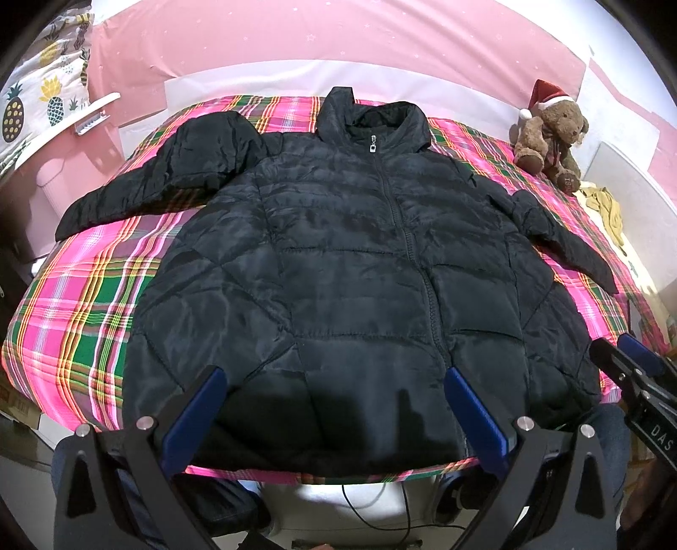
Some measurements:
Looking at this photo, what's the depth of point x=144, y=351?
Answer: Depth: 14.6 centimetres.
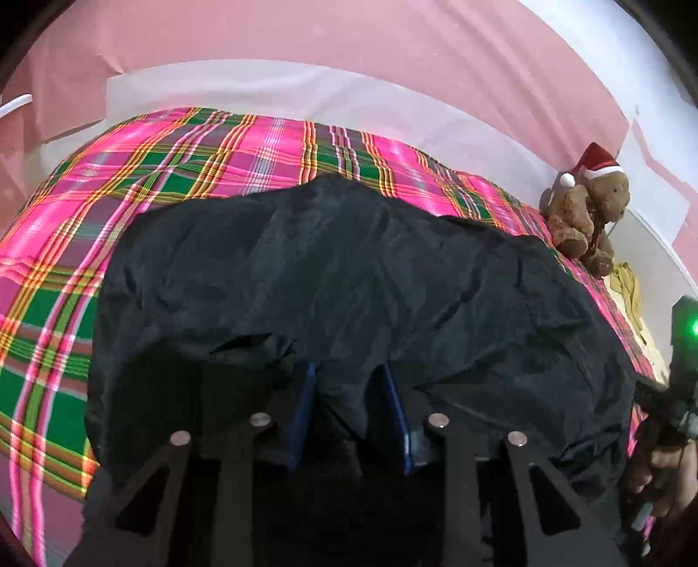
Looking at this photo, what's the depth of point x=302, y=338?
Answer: Depth: 12.6 centimetres.
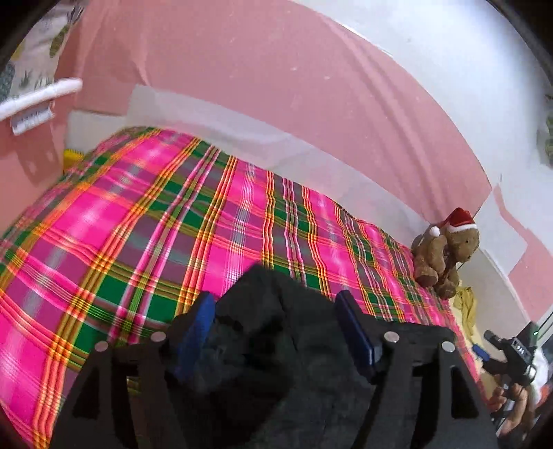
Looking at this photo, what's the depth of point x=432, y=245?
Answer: Depth: 76.1 centimetres.
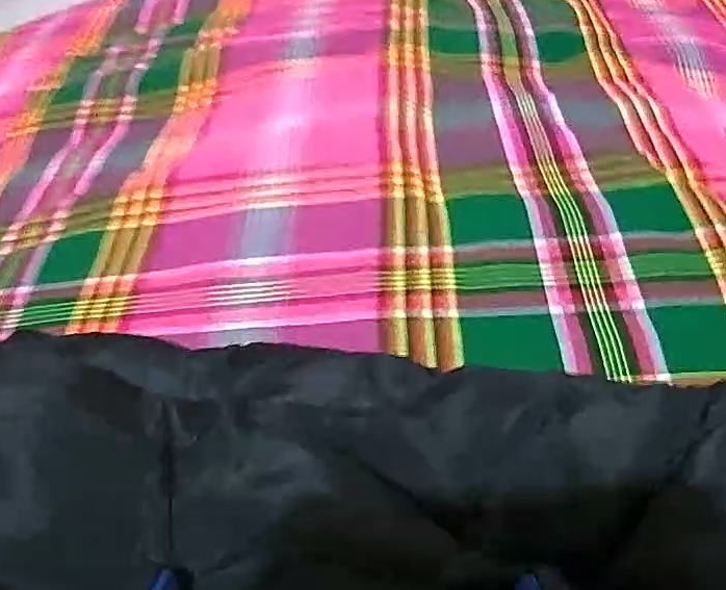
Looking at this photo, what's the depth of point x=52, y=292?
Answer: Depth: 28.5 centimetres.
